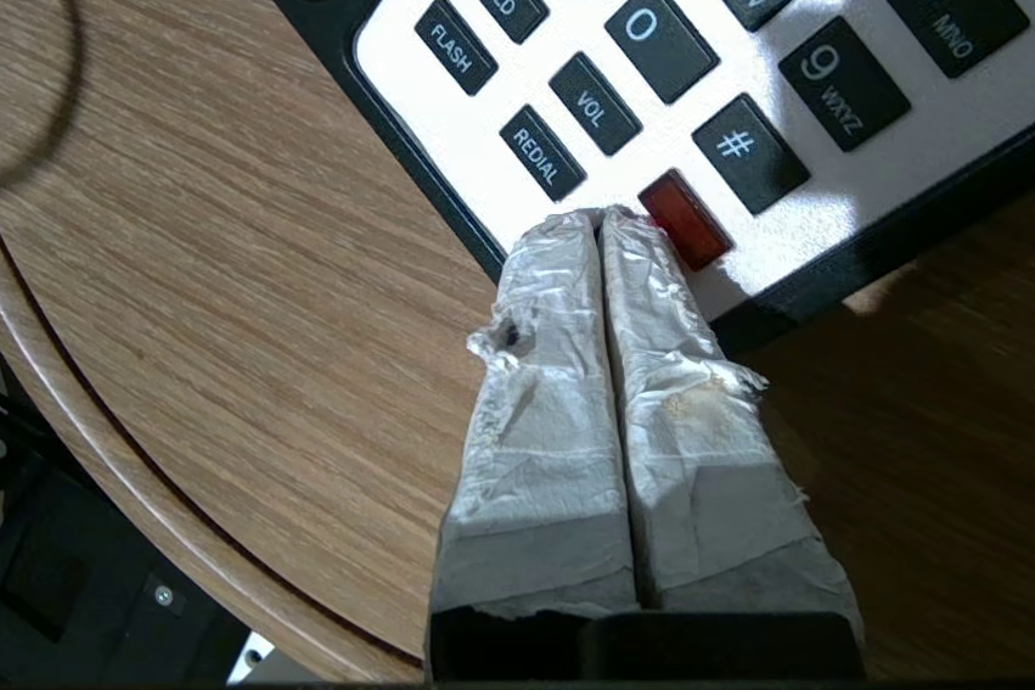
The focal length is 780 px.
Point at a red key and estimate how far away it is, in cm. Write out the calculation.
Location: (684, 219)
Edge pixels: (655, 181), (713, 261)
Size in the image = √((713 - 655)² + (261 - 181)²) = 99 px
True size ≈ 1.6 cm
Distance = focal length × true size / size in the image = 780 × 1.6 / 99 = 12.6 cm
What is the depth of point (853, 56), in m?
0.104
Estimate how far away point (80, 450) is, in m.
0.238
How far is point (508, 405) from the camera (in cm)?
9.1
